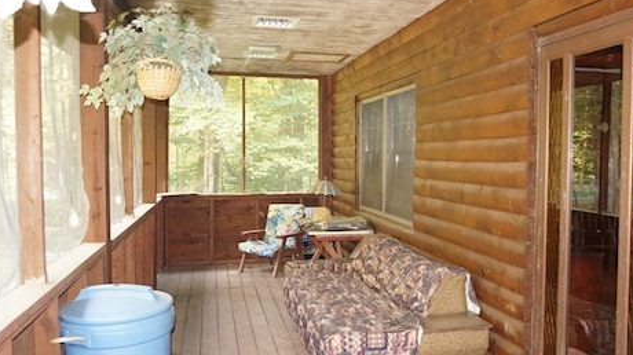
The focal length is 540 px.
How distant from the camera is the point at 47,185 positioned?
101 inches

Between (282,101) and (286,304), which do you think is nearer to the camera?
(286,304)

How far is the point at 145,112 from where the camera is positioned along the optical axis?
5.91 m

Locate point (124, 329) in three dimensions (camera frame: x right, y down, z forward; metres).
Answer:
(-0.76, 0.60, 2.19)

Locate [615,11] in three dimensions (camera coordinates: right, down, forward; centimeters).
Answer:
(124, -69, 218)

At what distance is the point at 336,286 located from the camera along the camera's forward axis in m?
4.02

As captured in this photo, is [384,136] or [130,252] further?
[384,136]

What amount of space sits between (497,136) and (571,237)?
787 mm

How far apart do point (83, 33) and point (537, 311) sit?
2958mm

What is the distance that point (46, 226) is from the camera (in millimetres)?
2562

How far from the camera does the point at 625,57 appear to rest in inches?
84.1

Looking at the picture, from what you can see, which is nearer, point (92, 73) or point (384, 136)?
point (92, 73)

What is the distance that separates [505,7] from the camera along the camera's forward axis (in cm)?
302

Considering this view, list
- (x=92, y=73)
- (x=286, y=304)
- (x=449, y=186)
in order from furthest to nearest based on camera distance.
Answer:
(x=286, y=304)
(x=449, y=186)
(x=92, y=73)

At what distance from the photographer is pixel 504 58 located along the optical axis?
3036mm

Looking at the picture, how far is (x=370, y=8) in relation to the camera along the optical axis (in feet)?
13.4

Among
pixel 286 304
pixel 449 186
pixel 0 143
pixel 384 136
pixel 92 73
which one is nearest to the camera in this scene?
pixel 0 143

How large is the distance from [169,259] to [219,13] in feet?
12.5

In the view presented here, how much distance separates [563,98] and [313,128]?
6123mm

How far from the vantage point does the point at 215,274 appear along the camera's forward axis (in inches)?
259

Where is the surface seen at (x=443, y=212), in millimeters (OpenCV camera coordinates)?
(915, 251, 3843)

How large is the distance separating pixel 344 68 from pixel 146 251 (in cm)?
325

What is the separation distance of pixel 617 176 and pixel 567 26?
2.45ft
